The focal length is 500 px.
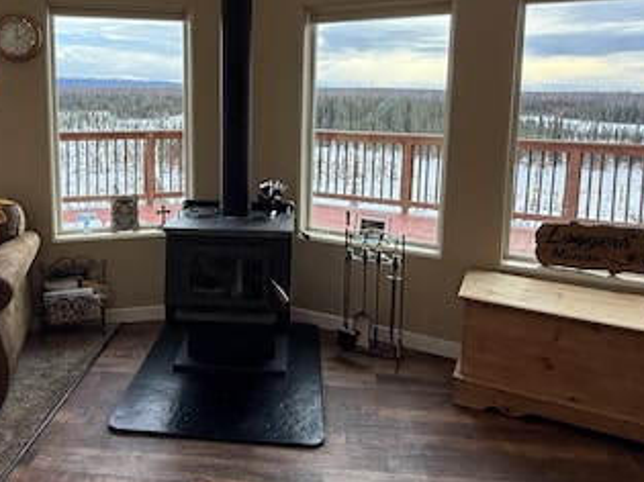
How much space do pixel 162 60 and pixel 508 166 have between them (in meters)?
2.12

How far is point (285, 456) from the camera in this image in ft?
7.19

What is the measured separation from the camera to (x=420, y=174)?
319cm

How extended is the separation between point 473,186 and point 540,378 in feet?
3.14

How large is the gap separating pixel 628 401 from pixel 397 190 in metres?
1.52

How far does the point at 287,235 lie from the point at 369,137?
0.97 meters

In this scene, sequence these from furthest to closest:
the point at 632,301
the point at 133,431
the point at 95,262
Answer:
the point at 95,262 → the point at 632,301 → the point at 133,431

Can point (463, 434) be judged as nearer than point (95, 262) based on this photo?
Yes

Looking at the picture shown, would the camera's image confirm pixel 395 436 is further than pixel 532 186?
No

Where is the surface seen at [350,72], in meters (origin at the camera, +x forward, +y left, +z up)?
(3.00, -0.16, 1.05)

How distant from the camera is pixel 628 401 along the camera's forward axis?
2431mm

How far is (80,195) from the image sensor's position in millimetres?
3107

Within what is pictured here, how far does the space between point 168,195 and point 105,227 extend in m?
0.46

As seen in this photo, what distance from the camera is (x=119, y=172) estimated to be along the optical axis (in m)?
3.19

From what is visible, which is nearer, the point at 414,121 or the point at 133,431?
the point at 133,431

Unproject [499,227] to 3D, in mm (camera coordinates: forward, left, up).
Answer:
(2870, -910, 107)

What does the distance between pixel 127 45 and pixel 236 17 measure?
0.94 meters

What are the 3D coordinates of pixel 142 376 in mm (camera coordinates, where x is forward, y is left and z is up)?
(2606, 944, -674)

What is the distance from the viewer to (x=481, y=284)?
267 cm

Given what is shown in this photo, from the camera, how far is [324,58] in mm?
2998

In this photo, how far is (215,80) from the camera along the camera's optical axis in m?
2.98

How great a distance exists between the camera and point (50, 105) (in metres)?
2.72

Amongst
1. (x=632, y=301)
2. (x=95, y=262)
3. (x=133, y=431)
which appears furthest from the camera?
(x=95, y=262)
